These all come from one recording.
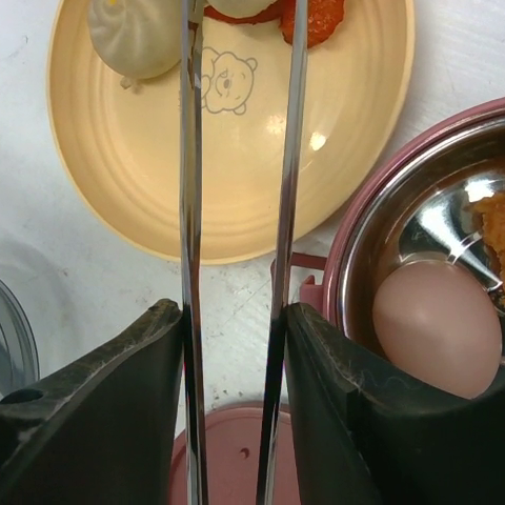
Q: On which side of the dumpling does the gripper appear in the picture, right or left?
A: right
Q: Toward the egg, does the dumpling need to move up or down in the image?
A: down
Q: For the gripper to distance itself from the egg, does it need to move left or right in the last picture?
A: left
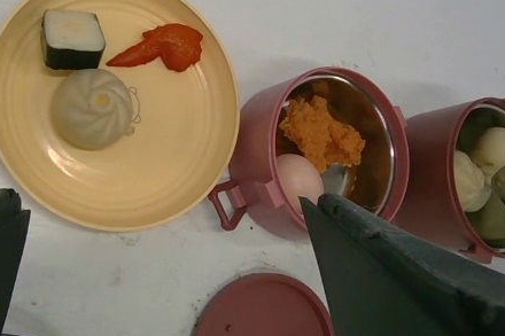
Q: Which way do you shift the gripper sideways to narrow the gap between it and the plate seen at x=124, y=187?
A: left
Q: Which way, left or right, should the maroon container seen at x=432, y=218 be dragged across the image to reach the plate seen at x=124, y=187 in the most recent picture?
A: left
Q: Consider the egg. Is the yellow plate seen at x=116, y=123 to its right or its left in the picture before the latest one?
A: left
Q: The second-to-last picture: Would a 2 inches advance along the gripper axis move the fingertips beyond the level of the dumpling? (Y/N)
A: N
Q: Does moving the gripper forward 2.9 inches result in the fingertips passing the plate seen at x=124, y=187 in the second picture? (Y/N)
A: N
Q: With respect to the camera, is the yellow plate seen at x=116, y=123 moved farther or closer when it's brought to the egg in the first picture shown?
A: closer
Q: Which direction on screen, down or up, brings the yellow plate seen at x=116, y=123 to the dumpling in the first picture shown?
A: up
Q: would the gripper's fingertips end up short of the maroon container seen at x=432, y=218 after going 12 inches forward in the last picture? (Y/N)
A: N
